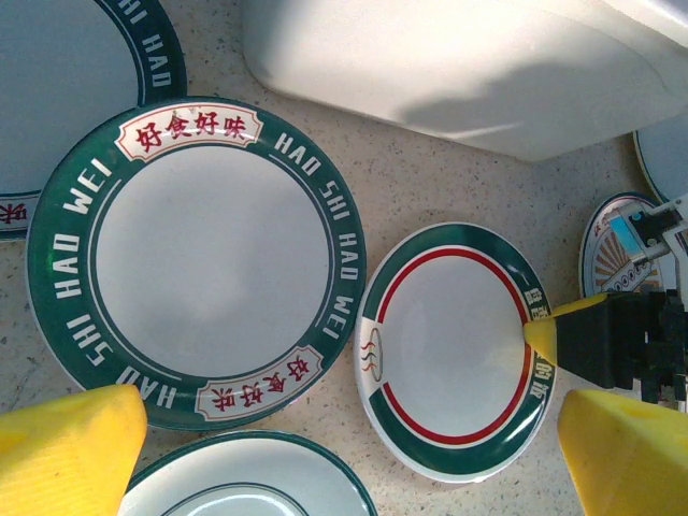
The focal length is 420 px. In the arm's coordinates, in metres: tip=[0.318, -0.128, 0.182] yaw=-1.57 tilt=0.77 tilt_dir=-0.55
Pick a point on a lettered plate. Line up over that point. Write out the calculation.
Lettered plate: at (197, 252)
Spot straight below the gripper: (220, 359)
Offset right in the picture ~ -0.016 m
Offset up in the picture ~ 0.062 m
Picture right, in the arm's axes = (cos(yaw), sin(yaw)) = (cos(-1.57), sin(-1.57)) = (0.001, -1.000)
Picture up, in the arm's axes = (-sin(yaw), cos(yaw)) = (1.000, 0.001)
Move = offset right * picture right + offset up * picture up = -0.016 * (0.001, -1.000) + 0.062 * (1.000, 0.001) = (0.062, 0.016) m
Goal = tip + move = (0.318, -0.128) + (0.062, 0.016) = (0.380, -0.112) m
Length of the move = sqrt(0.062**2 + 0.016**2) = 0.064 m
Lined up already (within 0.02 m)? 0.064 >= 0.02, so no
